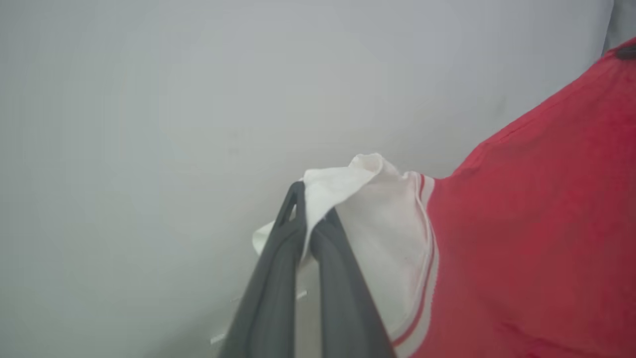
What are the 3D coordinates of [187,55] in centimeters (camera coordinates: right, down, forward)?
(-21.3, -18.5, 38.5)

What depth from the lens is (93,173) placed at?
0.337 metres

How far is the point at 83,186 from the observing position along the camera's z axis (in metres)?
0.335

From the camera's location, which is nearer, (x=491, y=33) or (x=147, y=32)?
(x=147, y=32)

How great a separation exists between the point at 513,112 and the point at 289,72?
1.943 feet

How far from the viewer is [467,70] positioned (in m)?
0.536

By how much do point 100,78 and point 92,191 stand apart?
169 mm

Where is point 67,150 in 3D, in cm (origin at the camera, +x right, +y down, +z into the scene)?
(-35.2, -2.8, 32.2)

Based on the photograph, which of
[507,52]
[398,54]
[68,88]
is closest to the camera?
[68,88]

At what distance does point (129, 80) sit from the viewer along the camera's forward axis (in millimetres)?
373

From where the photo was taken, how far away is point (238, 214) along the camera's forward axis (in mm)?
468

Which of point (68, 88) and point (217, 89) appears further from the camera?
point (217, 89)

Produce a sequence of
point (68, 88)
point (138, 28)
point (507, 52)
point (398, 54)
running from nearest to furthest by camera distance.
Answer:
point (68, 88), point (138, 28), point (398, 54), point (507, 52)

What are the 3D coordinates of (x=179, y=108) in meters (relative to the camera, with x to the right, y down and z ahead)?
(-0.221, -0.098, 0.379)

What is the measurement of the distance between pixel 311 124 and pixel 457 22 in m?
0.364

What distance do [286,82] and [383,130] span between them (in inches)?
9.26

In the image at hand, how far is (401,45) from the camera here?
1.559 ft

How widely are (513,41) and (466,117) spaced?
19.3 centimetres

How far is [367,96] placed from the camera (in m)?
0.498

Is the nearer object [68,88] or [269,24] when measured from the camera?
[68,88]

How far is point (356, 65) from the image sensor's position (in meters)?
0.466

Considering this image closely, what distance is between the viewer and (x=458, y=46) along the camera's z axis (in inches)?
20.01

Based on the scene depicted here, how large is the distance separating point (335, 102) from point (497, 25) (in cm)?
39.8
